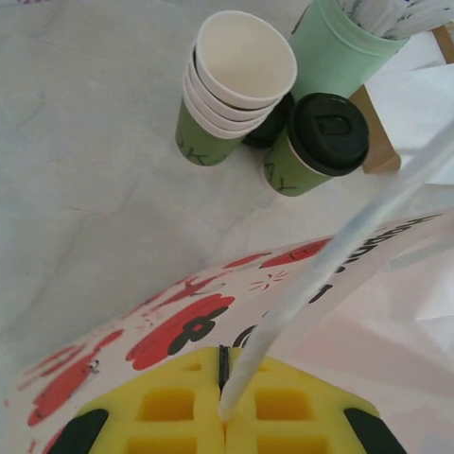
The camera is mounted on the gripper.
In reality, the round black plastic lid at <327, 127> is 0.081 metres wide.
